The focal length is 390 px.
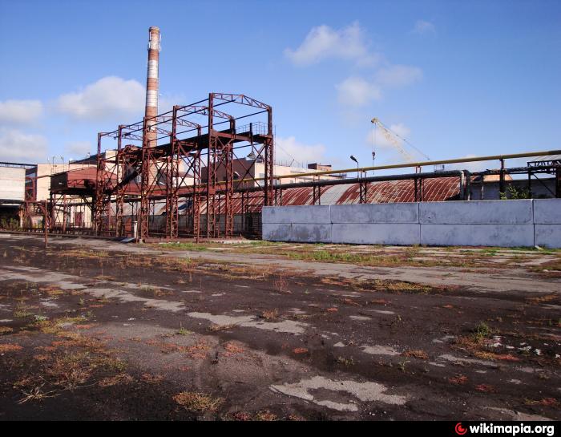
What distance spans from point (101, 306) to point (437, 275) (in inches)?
311

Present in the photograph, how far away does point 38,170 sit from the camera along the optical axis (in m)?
60.3

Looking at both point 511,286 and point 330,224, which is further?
point 330,224

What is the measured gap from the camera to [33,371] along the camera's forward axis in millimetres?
3832

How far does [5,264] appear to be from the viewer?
13609 millimetres

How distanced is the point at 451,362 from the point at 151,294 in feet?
18.7

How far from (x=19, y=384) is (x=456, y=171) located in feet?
83.2

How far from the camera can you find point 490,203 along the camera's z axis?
19.2 metres

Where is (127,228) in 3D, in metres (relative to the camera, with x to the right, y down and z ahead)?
(-16.52, 1.13, 42.22)

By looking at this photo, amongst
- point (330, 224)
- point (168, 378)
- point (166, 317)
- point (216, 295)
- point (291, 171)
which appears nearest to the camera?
point (168, 378)

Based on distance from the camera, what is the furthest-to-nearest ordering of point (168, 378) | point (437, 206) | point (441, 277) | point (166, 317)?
point (437, 206)
point (441, 277)
point (166, 317)
point (168, 378)

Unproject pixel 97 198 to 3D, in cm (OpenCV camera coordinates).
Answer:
(-1820, -199, 3878)

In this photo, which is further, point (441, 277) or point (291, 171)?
point (291, 171)

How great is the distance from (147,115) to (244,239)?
25.2 metres

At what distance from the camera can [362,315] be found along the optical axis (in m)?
5.91

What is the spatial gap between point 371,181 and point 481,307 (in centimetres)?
2224

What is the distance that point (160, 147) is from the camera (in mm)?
32812

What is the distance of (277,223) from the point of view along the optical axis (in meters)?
27.1

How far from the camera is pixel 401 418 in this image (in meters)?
2.88

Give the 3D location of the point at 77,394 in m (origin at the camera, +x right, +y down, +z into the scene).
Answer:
(-1.72, 1.50, 3.31)

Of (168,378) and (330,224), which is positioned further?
(330,224)

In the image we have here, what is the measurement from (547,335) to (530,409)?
2.22 metres

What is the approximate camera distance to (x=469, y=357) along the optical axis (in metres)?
4.16
